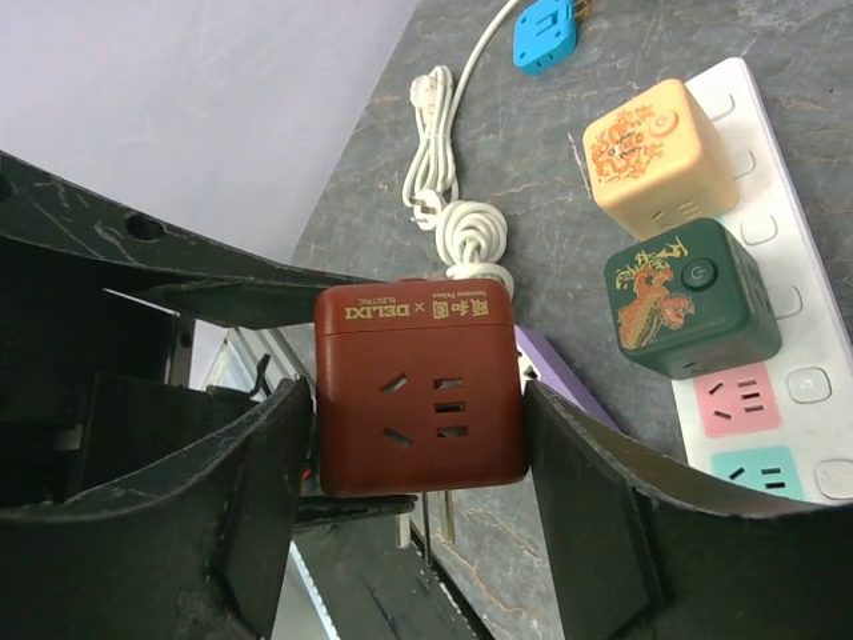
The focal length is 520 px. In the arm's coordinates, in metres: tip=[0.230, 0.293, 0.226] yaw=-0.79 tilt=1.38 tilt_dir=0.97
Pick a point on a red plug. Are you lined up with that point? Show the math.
Red plug: pixel (419, 390)
Going straight down, the gripper lands at: (417, 393)
Error right in the image ≈ 0.008 m
Error up in the image ≈ -0.003 m
Image right, in the arm's axes = (cos(yaw), sin(yaw)) = (cos(-0.79), sin(-0.79)) = (0.704, -0.710)
Image up, in the arm's axes = (-sin(yaw), cos(yaw)) = (0.710, 0.704)
Move = error right × image right + error up × image up = 0.008 × (0.704, -0.710) + (-0.003) × (0.710, 0.704) = (0.004, -0.008) m
New position = tip + move = (0.230, 0.293) + (0.004, -0.008) = (0.234, 0.285) m
Distance to move = √(0.004² + (-0.008)²) = 0.009 m
Lined up (within 0.02 m)? 0.009 < 0.02, so yes
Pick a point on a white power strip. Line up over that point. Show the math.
White power strip: pixel (768, 426)
Going straight down, the gripper lands at: (417, 393)
Error right in the image ≈ 0.049 m
Error up in the image ≈ 0.012 m, ignoring height (the point only appears below the landing spot because of the viewpoint)
Image right, in the arm's axes = (cos(yaw), sin(yaw)) = (cos(-0.79), sin(-0.79)) = (0.704, -0.710)
Image up, in the arm's axes = (-sin(yaw), cos(yaw)) = (0.710, 0.704)
Move = error right × image right + error up × image up = 0.049 × (0.704, -0.710) + 0.012 × (0.710, 0.704) = (0.043, -0.026) m
New position = tip + move = (0.230, 0.293) + (0.043, -0.026) = (0.273, 0.267) m
Distance to move = √(0.043² + (-0.026)²) = 0.050 m
Lined up before the move (within 0.02 m)? 0.050 ≥ 0.02, so no
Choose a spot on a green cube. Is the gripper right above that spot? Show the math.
Green cube: pixel (691, 310)
Going straight down, the gripper lands at: (417, 393)
Error right in the image ≈ 0.044 m
Error up in the image ≈ 0.053 m
Image right, in the arm's axes = (cos(yaw), sin(yaw)) = (cos(-0.79), sin(-0.79)) = (0.704, -0.710)
Image up, in the arm's axes = (-sin(yaw), cos(yaw)) = (0.710, 0.704)
Move = error right × image right + error up × image up = 0.044 × (0.704, -0.710) + 0.053 × (0.710, 0.704) = (0.069, 0.006) m
New position = tip + move = (0.230, 0.293) + (0.069, 0.006) = (0.299, 0.299) m
Distance to move = √(0.069² + 0.006²) = 0.069 m
Lined up (within 0.02 m)? 0.069 ≥ 0.02, so no
